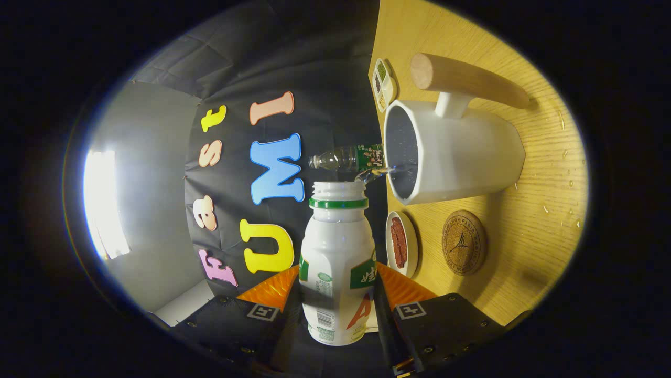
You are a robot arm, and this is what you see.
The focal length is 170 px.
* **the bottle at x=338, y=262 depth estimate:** 9.3 cm.
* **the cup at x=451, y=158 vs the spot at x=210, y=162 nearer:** The cup at x=451, y=158.
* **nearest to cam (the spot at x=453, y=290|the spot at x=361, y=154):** The spot at x=453, y=290.
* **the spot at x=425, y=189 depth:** 9.2 cm.
